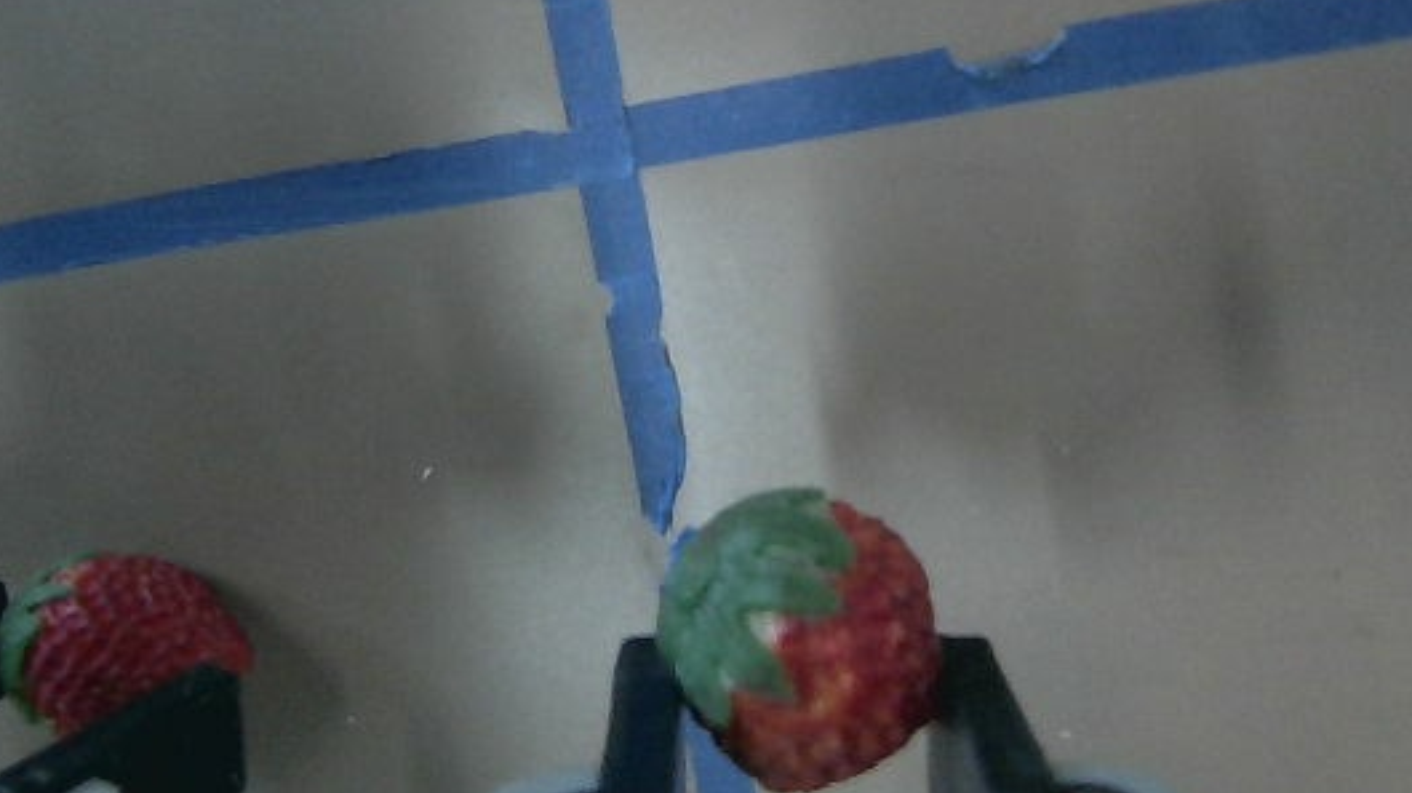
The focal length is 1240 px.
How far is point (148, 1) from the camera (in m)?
0.200
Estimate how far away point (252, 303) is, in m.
0.206
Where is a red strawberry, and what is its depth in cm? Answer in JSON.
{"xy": [799, 639], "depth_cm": 13.3}
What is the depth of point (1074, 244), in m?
0.181
